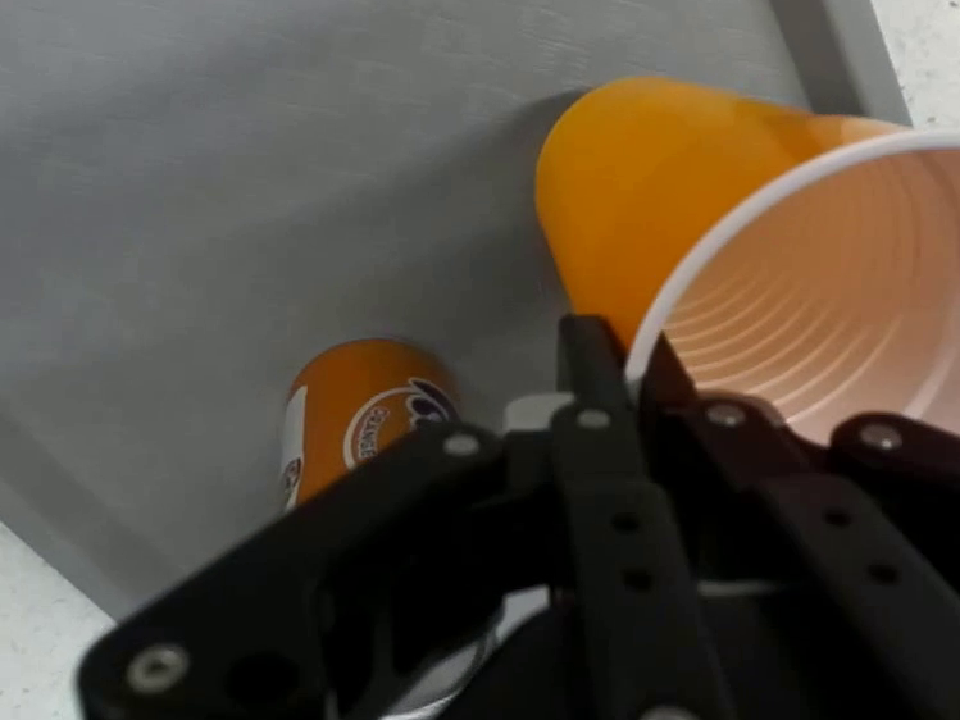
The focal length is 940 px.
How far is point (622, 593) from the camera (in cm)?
8.5
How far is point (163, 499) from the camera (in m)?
0.32
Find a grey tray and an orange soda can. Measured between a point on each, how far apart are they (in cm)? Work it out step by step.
Grey tray: at (86, 98), depth: about 25.8 cm
Orange soda can: at (371, 388), depth: about 27.4 cm
Difference in the image plane: about 11.3 cm
Depth difference = 27.4 - 25.8 = 1.6 cm
Straight-line distance = sqrt(difference in the image plane^2 + depth difference^2) = sqrt(11.3^2 + 1.6^2) = 11.4 cm
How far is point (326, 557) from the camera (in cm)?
9.9
